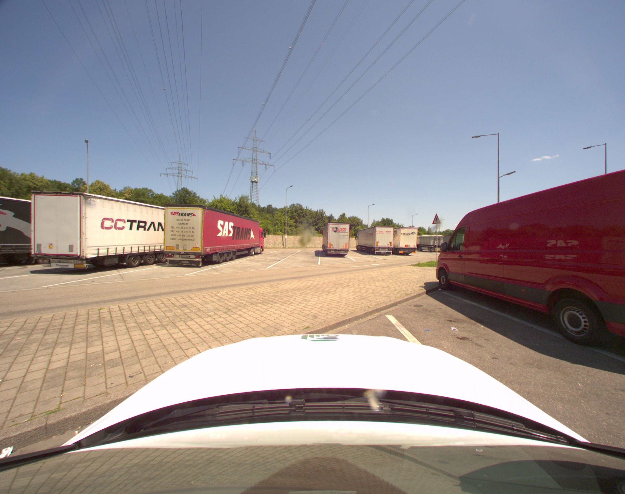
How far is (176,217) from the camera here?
593 inches

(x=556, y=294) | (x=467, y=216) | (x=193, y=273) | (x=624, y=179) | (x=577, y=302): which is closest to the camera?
(x=624, y=179)

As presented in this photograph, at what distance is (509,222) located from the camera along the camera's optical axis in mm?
5081

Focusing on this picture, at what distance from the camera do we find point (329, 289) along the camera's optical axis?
24.6 ft

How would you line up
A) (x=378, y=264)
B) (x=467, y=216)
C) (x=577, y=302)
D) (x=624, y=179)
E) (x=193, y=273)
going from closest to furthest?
(x=624, y=179), (x=577, y=302), (x=467, y=216), (x=193, y=273), (x=378, y=264)

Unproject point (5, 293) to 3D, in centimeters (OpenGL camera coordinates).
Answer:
(-1040, -158, -781)

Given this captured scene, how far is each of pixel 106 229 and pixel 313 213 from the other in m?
48.9

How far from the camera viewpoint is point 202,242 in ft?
49.2

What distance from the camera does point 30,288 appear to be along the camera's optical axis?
8704 mm

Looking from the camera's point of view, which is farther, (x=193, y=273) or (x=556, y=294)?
(x=193, y=273)

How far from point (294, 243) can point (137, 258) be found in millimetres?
36301

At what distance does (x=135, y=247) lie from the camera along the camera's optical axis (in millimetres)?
14617

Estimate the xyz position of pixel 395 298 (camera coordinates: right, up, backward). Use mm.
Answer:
(2097, -1387, -6254)

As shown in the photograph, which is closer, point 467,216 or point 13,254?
point 467,216

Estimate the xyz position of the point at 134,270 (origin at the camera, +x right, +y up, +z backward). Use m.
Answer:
(-10.79, -1.42, -13.81)

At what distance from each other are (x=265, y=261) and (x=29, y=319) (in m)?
15.9

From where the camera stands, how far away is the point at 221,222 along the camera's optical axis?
1774 centimetres

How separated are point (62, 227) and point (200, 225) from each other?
6.12 metres

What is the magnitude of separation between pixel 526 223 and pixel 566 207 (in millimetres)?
790

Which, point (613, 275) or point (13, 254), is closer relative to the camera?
point (613, 275)

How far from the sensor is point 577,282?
11.6 ft

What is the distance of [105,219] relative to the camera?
1255 cm

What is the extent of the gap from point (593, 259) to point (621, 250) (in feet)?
1.19
